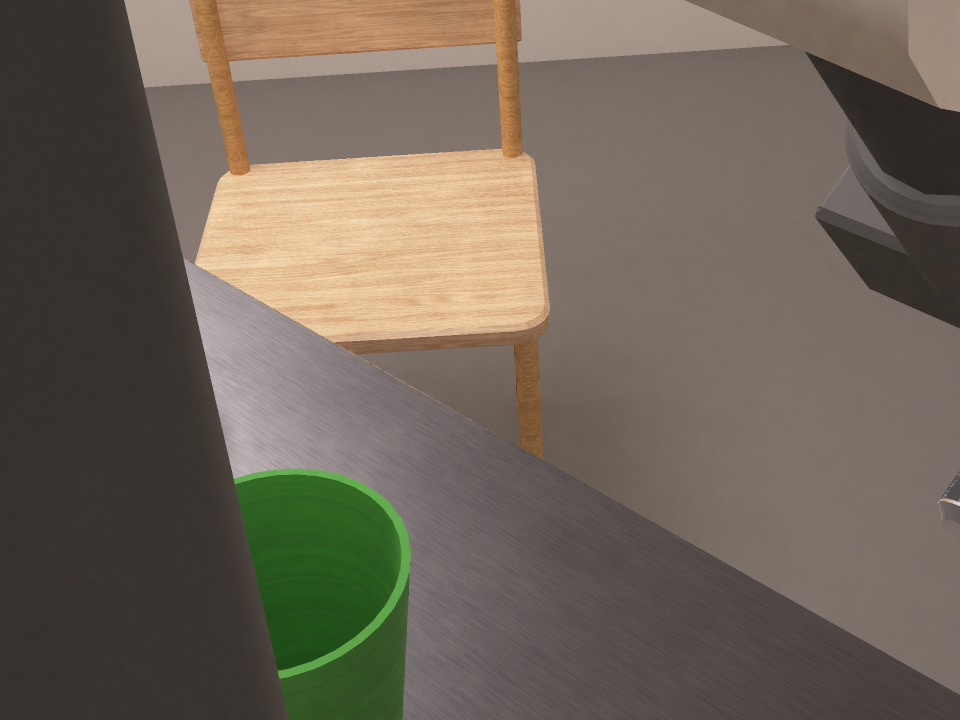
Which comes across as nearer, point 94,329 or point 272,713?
point 94,329

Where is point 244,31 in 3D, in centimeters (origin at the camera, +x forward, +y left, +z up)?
(163.5, 30.4, 42.4)

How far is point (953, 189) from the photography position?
0.250m

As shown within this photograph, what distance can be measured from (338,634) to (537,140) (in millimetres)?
2321

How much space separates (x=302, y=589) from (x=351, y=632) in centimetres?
2.5

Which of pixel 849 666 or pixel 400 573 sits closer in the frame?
pixel 400 573

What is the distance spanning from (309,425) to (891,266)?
348mm

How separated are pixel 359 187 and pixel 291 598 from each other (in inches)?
50.50

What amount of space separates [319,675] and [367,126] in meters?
2.523

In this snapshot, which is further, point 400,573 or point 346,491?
point 346,491

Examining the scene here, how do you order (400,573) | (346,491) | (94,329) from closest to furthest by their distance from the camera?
(94,329), (400,573), (346,491)

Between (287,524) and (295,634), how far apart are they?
5.2 centimetres

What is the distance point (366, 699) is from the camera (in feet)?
1.321

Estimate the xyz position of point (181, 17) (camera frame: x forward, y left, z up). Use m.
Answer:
(2.934, 0.692, 0.794)

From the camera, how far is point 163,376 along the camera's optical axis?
13.3 cm

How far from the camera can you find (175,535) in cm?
14.2

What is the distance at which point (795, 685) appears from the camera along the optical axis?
0.482 m

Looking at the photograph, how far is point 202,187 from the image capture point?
2650 millimetres

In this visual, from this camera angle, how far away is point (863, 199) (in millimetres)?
327

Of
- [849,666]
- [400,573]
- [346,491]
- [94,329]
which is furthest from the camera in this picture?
[849,666]

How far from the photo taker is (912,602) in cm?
167.6

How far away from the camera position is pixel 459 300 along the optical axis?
1.488 m

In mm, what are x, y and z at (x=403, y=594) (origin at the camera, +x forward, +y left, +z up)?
(396, 24, -73)
